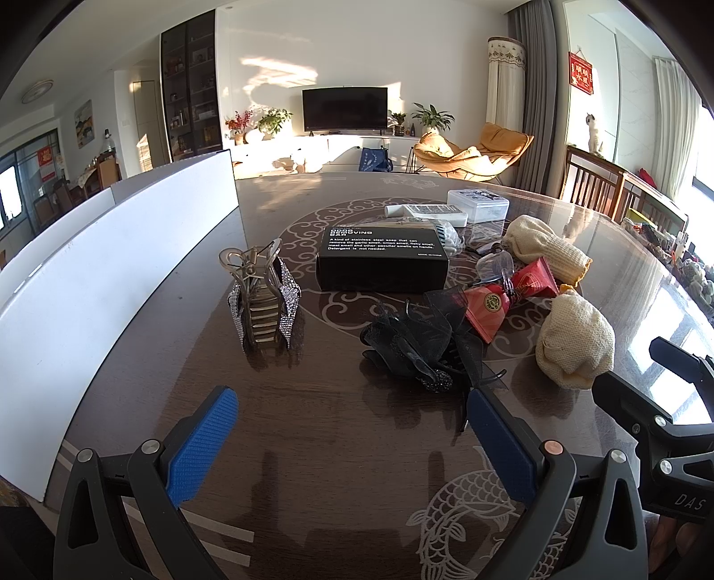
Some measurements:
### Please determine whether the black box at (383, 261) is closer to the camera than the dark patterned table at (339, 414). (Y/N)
N.

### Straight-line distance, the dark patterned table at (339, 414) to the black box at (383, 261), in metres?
0.122 metres.

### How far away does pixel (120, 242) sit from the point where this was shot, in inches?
7.2 inches.

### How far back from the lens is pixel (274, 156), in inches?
99.5 inches.

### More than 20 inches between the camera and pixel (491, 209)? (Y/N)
N.

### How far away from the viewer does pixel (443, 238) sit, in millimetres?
266 millimetres.

